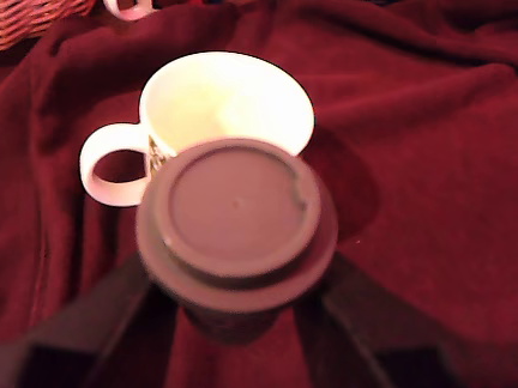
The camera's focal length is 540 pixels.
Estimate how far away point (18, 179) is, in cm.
30.6
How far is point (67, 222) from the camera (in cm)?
28.2
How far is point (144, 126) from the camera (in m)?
0.246
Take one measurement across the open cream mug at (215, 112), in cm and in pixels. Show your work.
Physical size: about 11.2 cm
Edges: (81, 155), (300, 86)
Size in pixels = sqrt((300 - 81)^2 + (155 - 86)^2) = 230 px
